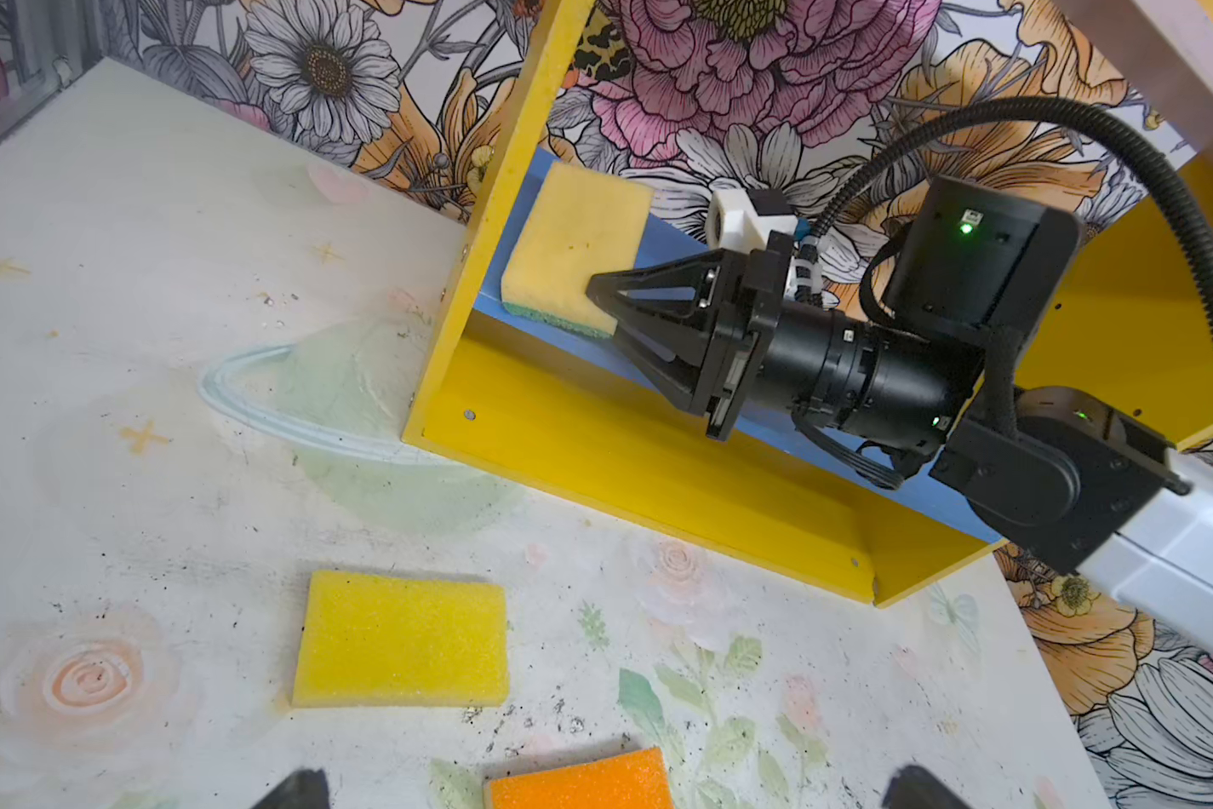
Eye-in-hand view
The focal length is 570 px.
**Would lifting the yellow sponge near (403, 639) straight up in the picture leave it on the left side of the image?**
Yes

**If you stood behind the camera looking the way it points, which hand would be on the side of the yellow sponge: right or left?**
Left

